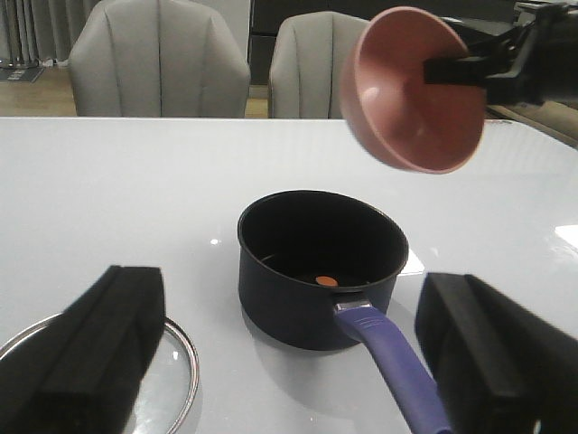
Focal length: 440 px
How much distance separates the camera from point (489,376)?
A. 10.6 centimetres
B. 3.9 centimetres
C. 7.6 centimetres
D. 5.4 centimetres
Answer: C. 7.6 centimetres
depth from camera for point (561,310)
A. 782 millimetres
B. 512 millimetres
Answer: B. 512 millimetres
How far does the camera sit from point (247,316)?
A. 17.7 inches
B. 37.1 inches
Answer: A. 17.7 inches
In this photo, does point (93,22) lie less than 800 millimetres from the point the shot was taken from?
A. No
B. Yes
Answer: A. No
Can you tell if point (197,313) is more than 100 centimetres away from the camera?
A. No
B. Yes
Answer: A. No
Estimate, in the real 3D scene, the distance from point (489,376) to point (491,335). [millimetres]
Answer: 11 millimetres.
